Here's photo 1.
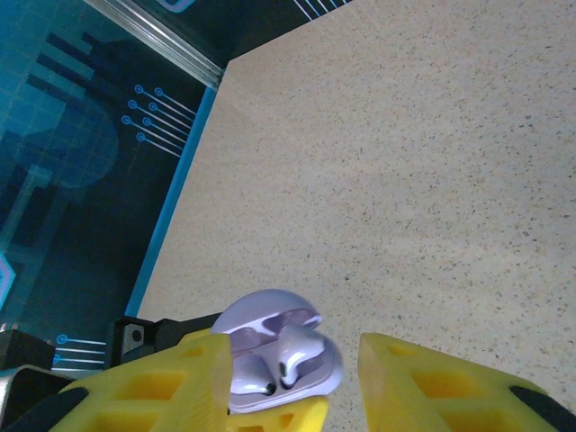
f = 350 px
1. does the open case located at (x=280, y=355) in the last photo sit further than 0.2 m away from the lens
No.
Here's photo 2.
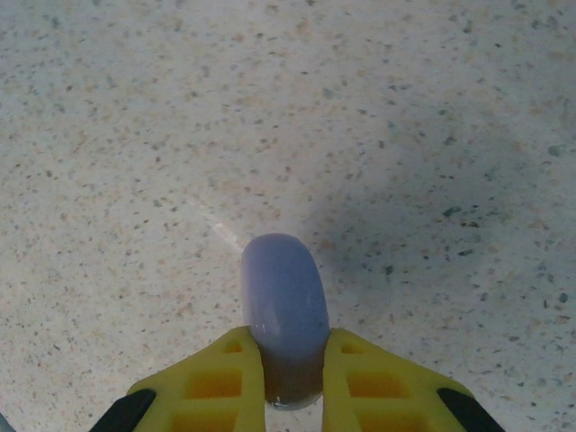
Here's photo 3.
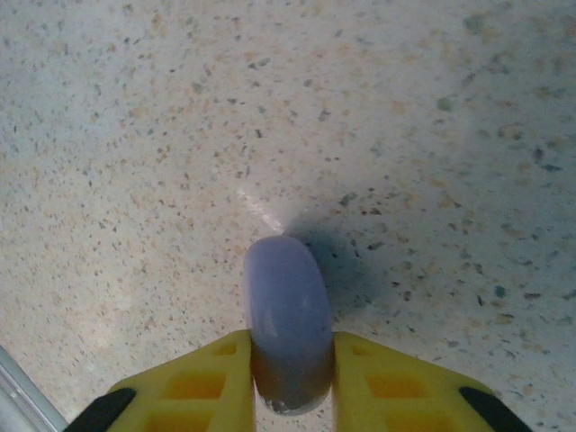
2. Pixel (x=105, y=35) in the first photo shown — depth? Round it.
0.70 m.
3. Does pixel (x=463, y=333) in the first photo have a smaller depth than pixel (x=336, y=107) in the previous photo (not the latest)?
No.
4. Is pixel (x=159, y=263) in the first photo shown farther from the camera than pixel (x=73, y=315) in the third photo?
Yes.
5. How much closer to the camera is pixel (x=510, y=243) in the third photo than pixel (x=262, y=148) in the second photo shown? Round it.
0.06 m.
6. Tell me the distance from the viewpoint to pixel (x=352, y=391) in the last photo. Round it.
0.06 m.
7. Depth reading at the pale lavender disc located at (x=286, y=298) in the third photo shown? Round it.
0.08 m.
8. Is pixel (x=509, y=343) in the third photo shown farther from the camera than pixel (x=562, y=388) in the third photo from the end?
No.
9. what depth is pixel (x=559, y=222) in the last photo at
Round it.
0.08 m.
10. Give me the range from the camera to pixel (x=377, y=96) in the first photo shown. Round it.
0.44 m.
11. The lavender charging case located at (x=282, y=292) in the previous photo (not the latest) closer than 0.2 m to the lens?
Yes.
